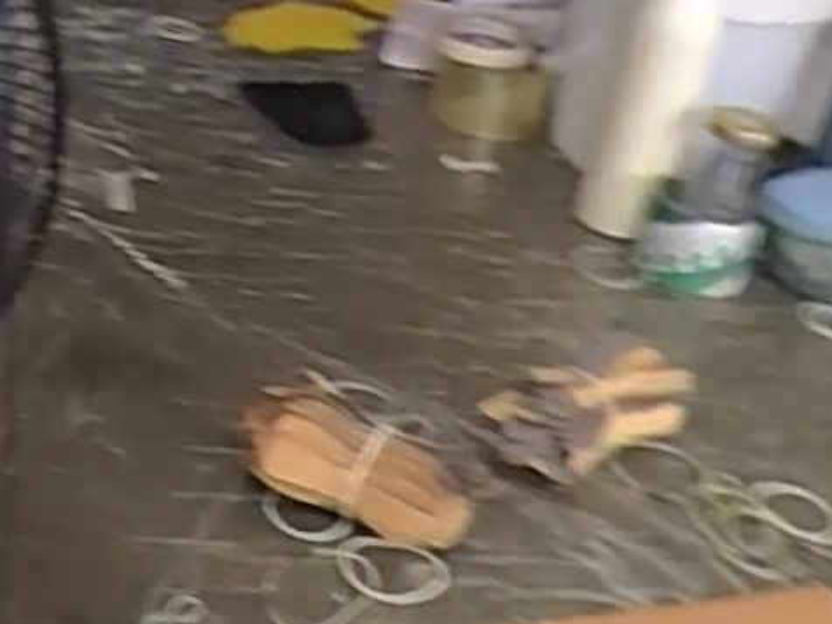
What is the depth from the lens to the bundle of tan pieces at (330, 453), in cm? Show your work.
Edges: (245, 416), (472, 521)
Physical span across the line of sight ~ 12.9 cm
Span in the image = sqrt((472 - 245)**2 + (521 - 416)**2) = 250 px
Focal length ~ 1180 px
Depth = focal length * physical span / span in the image = 1180 * 12.9 / 250 = 60.9 cm
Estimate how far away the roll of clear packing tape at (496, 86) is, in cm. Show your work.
Edges: (489, 19), (489, 141)
Physical span across the line of sight ~ 10.8 cm
Span in the image = 141 - 19 = 122 px
Depth = focal length * physical span / span in the image = 1180 * 10.8 / 122 = 104.5 cm
